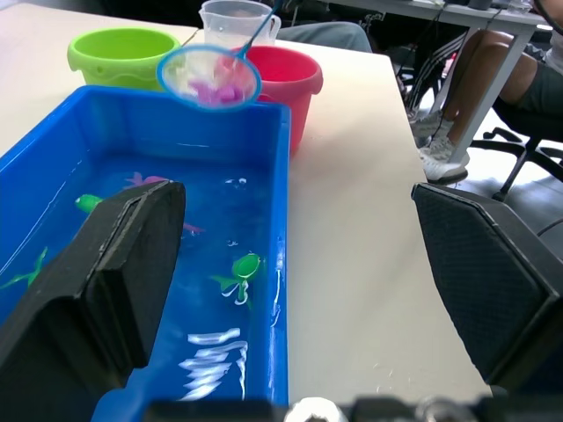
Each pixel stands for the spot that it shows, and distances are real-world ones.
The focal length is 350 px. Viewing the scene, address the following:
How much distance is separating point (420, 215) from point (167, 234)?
6.8cm

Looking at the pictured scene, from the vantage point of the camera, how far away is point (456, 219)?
0.253 ft

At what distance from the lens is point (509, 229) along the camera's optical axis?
0.214ft

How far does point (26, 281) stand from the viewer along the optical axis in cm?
22.0

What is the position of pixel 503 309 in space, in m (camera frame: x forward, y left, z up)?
(0.063, -0.041, -0.018)

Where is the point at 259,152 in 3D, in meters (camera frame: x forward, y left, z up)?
(0.314, 0.019, 0.054)

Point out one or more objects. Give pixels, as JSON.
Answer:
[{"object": "clear cup", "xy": [235, 18]}]

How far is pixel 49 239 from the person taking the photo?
0.245m

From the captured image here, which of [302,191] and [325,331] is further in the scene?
[302,191]

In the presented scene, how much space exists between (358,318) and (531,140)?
59.56 inches

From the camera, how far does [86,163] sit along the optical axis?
0.990ft

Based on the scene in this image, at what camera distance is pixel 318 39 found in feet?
2.961

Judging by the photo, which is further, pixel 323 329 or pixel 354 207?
pixel 354 207

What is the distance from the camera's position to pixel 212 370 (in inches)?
7.47

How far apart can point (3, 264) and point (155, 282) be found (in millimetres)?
206

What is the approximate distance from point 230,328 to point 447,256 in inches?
6.21

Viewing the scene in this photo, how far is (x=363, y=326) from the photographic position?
0.756 ft

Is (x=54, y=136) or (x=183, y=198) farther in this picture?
(x=54, y=136)
